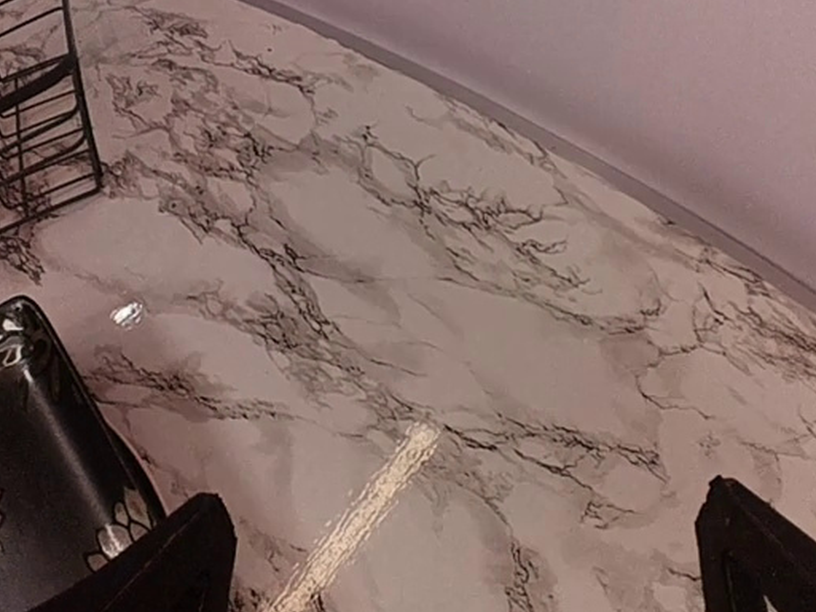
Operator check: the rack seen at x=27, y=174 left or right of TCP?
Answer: To line up with the rack seen at x=27, y=174, the gripper must shift left.
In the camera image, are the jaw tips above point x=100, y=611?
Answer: Yes.
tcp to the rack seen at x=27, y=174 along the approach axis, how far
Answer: Along the gripper's pointing direction, the rack seen at x=27, y=174 lies ahead of the fingertips by 10.5 inches.
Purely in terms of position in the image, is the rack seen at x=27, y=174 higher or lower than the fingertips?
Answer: The rack seen at x=27, y=174 is higher in the image.
